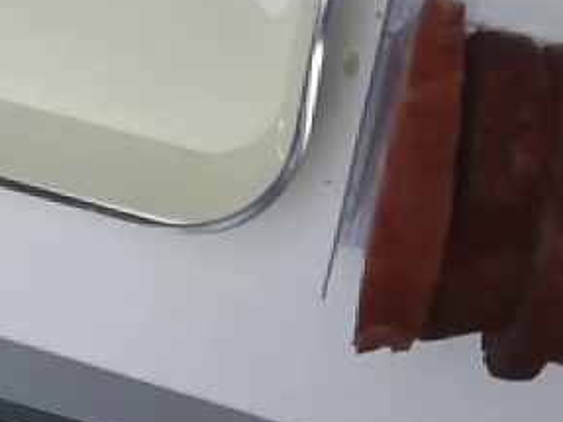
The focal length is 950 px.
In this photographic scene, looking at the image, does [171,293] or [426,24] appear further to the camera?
[171,293]

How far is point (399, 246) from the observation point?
6.13 inches

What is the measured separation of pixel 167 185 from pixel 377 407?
3.17 inches

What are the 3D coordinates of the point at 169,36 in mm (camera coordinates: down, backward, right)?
(-40, -221, -25)

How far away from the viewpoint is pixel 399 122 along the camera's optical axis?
155 mm

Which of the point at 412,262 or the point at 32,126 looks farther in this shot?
the point at 32,126

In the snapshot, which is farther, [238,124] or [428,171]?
[238,124]

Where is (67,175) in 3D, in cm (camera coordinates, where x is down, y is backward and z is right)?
(-0.8, -22.0, -4.9)

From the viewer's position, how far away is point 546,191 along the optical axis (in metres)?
0.157

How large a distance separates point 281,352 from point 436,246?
101 mm

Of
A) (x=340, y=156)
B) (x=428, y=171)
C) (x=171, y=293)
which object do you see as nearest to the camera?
(x=428, y=171)

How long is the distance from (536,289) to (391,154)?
0.034 m

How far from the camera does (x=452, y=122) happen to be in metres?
0.154

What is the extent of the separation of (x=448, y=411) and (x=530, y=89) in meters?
0.107

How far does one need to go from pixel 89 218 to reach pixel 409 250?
0.115m

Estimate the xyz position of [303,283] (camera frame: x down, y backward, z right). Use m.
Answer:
(0.018, -0.238, 0.005)

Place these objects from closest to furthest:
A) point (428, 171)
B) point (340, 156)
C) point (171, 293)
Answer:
point (428, 171) → point (340, 156) → point (171, 293)

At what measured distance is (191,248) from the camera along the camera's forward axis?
0.242m

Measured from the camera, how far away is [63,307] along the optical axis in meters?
0.260

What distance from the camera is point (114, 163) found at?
0.225 m

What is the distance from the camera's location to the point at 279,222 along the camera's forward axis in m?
0.233

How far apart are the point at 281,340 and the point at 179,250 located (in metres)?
0.035

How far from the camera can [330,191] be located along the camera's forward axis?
8.93 inches
